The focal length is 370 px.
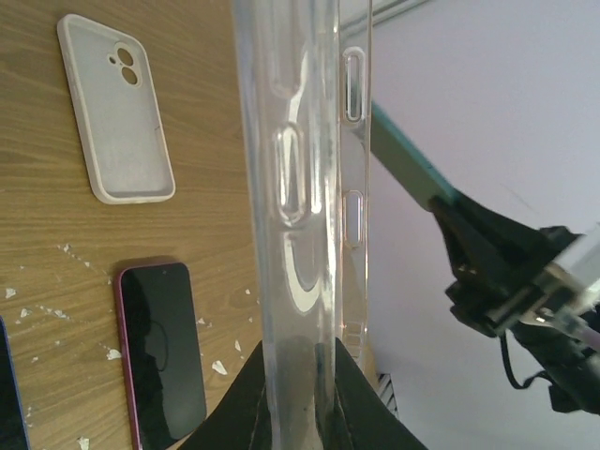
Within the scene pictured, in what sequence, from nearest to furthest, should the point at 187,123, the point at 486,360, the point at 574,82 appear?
the point at 187,123 → the point at 574,82 → the point at 486,360

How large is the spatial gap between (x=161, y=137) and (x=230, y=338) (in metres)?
0.21

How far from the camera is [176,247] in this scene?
344 millimetres

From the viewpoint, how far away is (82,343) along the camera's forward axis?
25.3 cm

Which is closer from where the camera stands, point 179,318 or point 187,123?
point 179,318

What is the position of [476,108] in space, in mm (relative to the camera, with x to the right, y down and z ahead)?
(323, -219, 662)

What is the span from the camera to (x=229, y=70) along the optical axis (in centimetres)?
47.4

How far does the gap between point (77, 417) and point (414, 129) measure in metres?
0.68

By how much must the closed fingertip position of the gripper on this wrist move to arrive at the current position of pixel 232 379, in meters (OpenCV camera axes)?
(-0.068, 0.120, 0.281)

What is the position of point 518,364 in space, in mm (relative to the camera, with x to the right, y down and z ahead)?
(399, 245, 659)

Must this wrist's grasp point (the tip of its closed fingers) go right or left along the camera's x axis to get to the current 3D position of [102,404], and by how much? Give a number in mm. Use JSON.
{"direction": "left", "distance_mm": 140}

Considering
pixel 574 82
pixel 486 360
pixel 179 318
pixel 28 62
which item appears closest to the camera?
pixel 28 62

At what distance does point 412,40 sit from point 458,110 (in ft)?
0.54

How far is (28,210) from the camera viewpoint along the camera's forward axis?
240 mm

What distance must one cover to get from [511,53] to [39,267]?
0.74m

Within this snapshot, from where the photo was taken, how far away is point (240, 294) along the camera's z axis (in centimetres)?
41.2

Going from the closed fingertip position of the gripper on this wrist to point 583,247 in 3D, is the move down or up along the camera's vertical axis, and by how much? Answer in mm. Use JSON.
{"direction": "up", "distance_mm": 24}

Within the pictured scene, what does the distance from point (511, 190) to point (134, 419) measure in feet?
2.16

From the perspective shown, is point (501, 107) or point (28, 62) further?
point (501, 107)

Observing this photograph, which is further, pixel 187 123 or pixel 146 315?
pixel 187 123

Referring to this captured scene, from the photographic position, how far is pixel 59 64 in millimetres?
277

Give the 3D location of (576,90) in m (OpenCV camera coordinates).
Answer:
(0.452, -0.226, 0.593)

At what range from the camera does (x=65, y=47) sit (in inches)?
10.94

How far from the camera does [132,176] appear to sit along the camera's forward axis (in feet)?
1.02

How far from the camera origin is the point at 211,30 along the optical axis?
1.498 ft

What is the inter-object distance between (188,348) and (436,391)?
59.6 cm

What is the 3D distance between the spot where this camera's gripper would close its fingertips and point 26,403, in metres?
0.22
